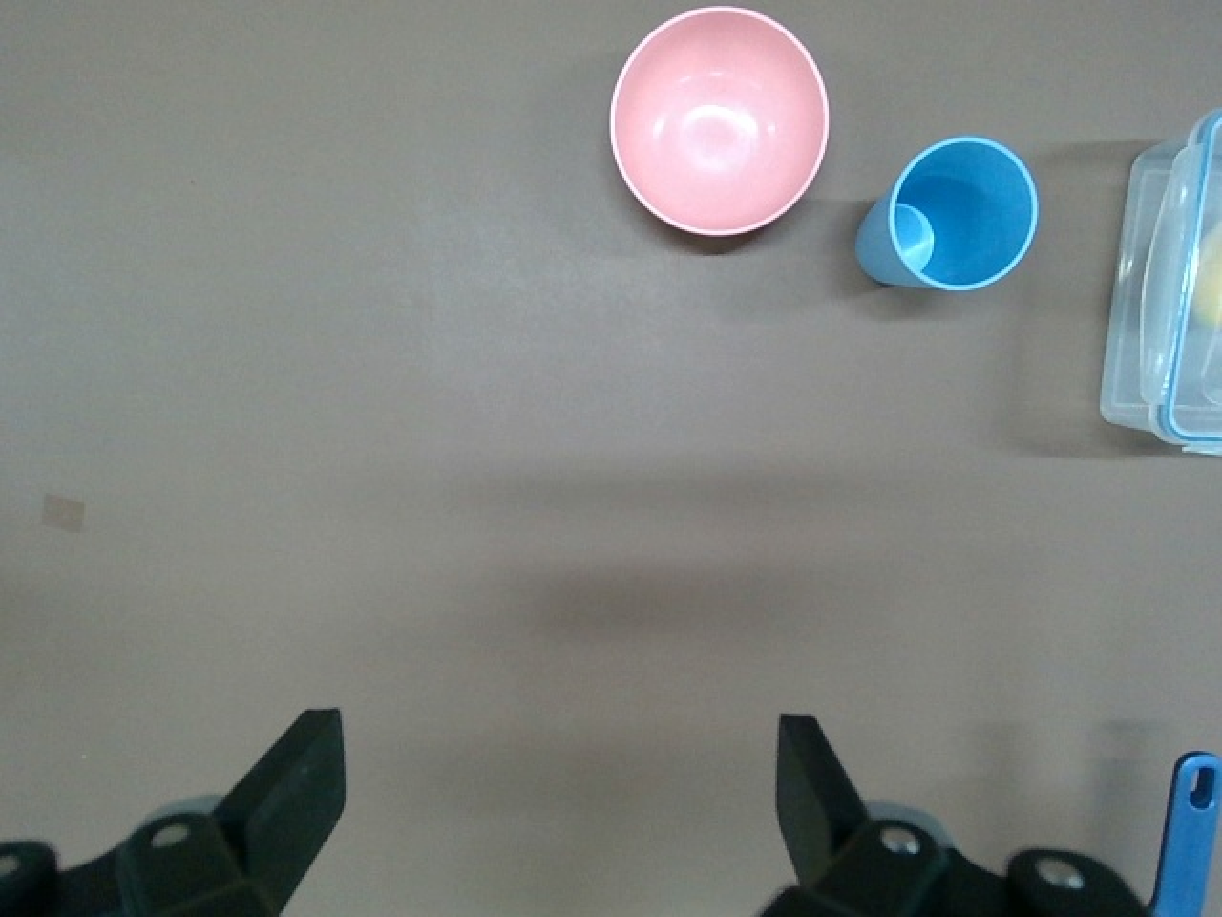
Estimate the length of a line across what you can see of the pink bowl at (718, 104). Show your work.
True span ≈ 13.4 cm
Opposite edges: (611, 121), (827, 121)
Apparent span = 827 - 611 = 216 px
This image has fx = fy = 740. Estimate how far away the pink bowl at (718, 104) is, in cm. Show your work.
Distance from the camera = focal length · true span / apparent span = 740 · 13.4 / 216 = 45.9 cm
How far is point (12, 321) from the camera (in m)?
0.524
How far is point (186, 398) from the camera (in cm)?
53.0
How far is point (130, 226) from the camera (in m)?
0.514
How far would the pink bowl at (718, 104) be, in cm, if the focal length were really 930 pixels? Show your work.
Distance from the camera = focal length · true span / apparent span = 930 · 13.4 / 216 = 57.7 cm
